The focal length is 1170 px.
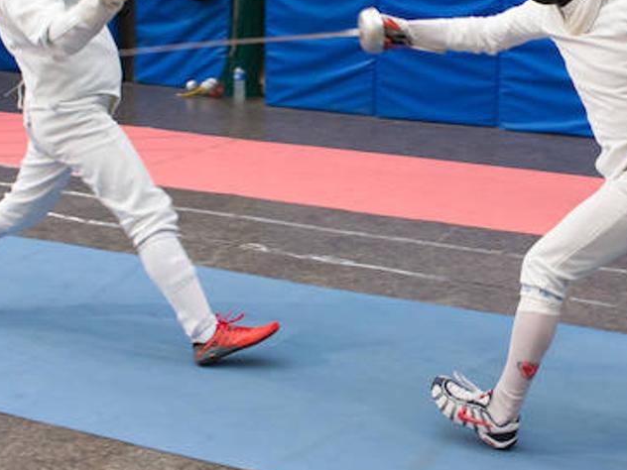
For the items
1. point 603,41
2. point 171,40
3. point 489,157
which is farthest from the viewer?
point 171,40

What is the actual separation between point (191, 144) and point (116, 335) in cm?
370

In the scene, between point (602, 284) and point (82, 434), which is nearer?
point (82, 434)

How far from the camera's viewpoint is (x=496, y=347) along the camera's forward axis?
3.86 meters

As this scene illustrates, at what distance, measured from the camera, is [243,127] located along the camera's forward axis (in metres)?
8.29

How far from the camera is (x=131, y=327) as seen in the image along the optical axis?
4.09 metres

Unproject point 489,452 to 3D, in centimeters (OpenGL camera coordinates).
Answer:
(46, -57, -309)

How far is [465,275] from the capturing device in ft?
15.4

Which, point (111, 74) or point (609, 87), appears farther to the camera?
point (111, 74)

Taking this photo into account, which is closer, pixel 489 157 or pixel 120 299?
pixel 120 299

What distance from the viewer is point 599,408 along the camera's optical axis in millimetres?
3379

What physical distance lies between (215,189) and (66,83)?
255 centimetres

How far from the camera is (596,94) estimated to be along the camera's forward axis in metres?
2.96

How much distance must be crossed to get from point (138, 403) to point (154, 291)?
1.10 meters

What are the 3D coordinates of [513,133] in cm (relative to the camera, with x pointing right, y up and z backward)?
(144, 73, -832)

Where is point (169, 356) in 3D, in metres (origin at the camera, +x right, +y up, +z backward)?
(-0.46, -0.39, -3.81)

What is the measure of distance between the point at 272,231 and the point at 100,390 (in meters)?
1.90

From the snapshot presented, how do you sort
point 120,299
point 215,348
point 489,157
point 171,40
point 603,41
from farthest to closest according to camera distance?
point 171,40 → point 489,157 → point 120,299 → point 215,348 → point 603,41

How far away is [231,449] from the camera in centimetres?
310

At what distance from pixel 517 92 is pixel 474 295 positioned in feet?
13.8

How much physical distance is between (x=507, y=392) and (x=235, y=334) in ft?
3.22

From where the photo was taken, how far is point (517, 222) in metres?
5.62

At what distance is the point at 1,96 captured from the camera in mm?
9446
